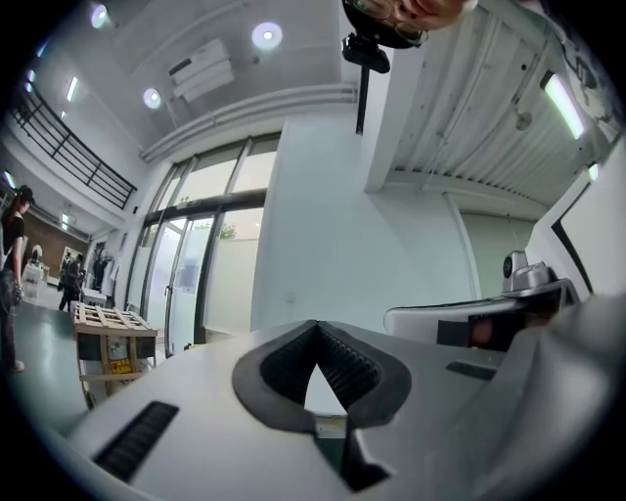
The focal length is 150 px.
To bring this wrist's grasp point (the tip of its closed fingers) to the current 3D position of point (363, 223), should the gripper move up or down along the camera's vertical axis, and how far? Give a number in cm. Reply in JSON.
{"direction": "up", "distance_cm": 30.4}

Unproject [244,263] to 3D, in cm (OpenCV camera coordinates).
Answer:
(-90.2, 19.4, 178.2)

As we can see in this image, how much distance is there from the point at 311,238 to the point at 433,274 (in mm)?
1252

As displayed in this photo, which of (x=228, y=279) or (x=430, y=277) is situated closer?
(x=430, y=277)

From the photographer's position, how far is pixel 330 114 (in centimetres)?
228.5

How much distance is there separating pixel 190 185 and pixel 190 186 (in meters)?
0.04

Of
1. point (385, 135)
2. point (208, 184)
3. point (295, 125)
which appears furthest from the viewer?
point (208, 184)

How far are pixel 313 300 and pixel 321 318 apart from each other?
164 mm

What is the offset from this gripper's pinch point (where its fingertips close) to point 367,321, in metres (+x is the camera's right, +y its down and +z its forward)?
(0.433, 0.558, 1.017)

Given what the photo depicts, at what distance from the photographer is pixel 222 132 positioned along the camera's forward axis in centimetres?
252.5

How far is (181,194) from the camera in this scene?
8.204 feet

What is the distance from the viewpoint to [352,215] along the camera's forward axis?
4.815 feet

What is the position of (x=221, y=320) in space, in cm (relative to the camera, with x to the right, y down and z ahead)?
(-116.1, 89.9, 156.3)

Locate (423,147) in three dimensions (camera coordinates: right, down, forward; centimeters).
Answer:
(113.4, -106.2, 115.9)

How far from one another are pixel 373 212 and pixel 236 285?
71.23 inches

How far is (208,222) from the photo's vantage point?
2.06 metres

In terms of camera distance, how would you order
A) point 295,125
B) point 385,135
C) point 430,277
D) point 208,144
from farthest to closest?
point 208,144
point 295,125
point 430,277
point 385,135

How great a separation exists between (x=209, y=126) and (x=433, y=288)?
5030 millimetres

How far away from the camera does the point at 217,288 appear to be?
1715 mm

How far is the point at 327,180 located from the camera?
1.66 meters

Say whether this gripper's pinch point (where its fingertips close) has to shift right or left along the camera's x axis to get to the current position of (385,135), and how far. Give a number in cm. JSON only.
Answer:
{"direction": "right", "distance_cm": 55.9}

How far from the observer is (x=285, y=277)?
1.34 meters

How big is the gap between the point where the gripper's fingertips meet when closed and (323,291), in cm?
119.3

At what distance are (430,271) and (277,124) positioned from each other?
3.70 m

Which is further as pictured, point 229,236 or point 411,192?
point 229,236

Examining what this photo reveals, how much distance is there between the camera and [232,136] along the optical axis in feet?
8.75

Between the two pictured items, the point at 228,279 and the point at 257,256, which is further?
the point at 228,279
